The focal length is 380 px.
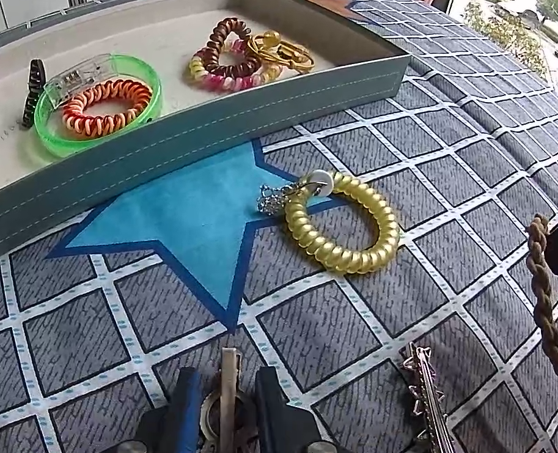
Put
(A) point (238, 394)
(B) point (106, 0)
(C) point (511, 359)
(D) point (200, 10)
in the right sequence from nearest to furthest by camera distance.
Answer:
(A) point (238, 394), (C) point (511, 359), (D) point (200, 10), (B) point (106, 0)

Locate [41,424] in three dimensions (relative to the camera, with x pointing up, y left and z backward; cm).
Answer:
(-6.9, 8.4, -10.1)

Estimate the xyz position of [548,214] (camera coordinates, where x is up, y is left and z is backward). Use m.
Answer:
(0.015, -0.182, -0.207)

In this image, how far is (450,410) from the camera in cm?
12.6

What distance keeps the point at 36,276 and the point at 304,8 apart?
11.62 inches

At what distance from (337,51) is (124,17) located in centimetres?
18.9

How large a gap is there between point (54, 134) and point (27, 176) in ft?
0.23

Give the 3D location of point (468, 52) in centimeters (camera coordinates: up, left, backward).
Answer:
(20.9, -22.6, -37.1)

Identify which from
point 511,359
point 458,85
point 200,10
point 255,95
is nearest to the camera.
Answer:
point 511,359

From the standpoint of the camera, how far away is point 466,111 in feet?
0.89

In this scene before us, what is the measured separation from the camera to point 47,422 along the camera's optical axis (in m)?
0.10

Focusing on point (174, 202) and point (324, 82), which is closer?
point (174, 202)

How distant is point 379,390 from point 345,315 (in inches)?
1.28

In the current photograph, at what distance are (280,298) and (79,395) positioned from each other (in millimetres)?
85

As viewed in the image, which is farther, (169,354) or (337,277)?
(337,277)

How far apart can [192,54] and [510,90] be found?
12.65 inches

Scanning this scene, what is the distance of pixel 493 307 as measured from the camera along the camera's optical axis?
0.519 feet

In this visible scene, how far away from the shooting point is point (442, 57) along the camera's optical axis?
34.4cm

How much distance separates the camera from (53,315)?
0.13 metres

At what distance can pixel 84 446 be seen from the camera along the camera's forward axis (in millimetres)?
99

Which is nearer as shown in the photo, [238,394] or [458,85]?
[238,394]

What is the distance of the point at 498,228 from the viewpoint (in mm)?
193

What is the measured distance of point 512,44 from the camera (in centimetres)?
384.6
